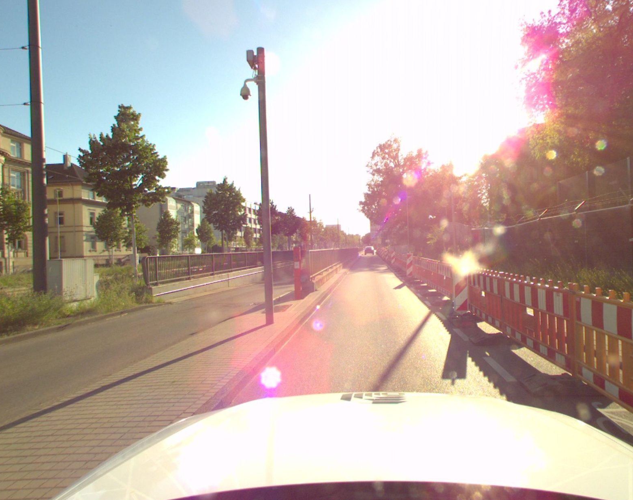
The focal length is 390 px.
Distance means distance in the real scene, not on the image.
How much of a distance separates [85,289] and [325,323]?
7.28 meters

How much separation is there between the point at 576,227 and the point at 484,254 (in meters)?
8.22

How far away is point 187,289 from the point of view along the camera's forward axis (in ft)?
53.0

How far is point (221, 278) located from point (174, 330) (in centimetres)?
1120

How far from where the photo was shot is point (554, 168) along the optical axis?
30.5m

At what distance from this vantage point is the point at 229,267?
70.5ft

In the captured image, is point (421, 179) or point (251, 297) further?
point (421, 179)

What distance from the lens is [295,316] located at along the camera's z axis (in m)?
8.34

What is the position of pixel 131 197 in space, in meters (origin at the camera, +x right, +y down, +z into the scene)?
(-6.51, -1.90, 15.19)

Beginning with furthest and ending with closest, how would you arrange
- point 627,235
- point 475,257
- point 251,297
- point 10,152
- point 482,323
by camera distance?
point 10,152
point 475,257
point 251,297
point 627,235
point 482,323

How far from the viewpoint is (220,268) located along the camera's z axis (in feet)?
66.7

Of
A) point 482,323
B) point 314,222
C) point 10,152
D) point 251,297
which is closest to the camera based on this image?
point 482,323

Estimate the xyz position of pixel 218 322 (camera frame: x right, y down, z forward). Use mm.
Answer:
(-1958, 1481, 8509)

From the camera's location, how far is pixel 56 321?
31.3ft

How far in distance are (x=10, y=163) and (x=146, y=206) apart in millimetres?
46886

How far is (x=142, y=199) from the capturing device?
15558 mm

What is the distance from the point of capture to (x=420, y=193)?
65751 millimetres

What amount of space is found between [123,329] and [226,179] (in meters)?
17.9

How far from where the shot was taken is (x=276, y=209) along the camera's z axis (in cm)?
3592

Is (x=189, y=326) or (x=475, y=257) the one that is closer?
(x=189, y=326)

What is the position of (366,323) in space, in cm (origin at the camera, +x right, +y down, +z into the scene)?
(104, 146, 780)

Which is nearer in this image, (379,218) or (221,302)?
(221,302)

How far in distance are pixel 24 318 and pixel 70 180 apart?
6187cm
